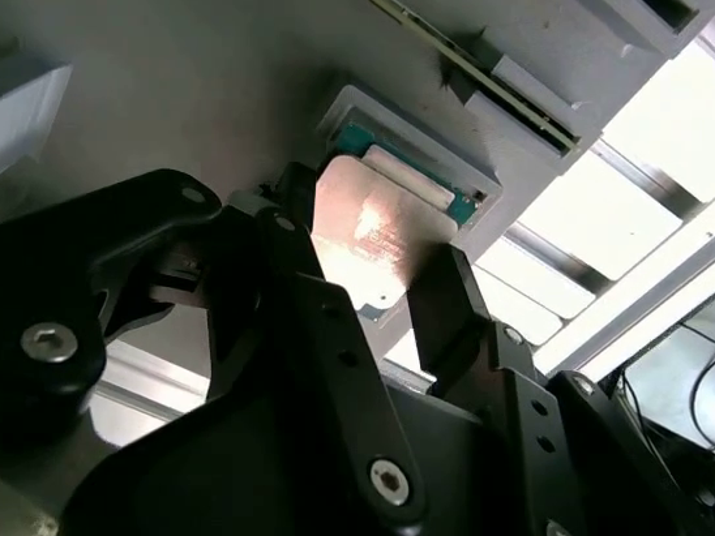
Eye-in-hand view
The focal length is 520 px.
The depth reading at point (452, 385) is 0.122 m.
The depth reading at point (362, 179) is 0.137 m.
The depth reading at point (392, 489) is 0.063 m.
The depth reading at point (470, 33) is 0.141 m.
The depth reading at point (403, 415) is 0.082 m.
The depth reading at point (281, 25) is 0.139 m.
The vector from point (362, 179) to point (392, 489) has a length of 0.090 m.
